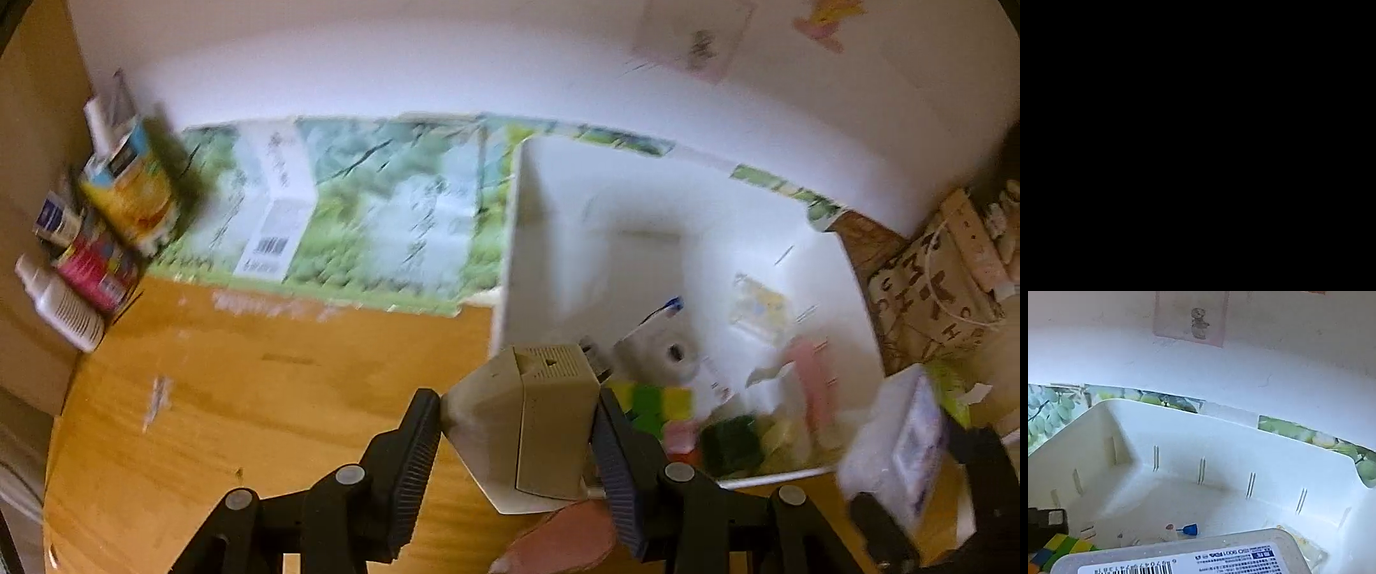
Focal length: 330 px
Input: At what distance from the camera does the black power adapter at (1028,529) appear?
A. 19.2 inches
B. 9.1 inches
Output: B. 9.1 inches
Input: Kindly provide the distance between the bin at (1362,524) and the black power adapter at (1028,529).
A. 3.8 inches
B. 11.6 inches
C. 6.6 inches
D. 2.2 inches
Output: B. 11.6 inches
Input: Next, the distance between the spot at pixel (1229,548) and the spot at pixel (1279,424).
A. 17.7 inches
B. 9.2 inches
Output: B. 9.2 inches
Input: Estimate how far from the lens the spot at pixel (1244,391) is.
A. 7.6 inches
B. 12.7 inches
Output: B. 12.7 inches
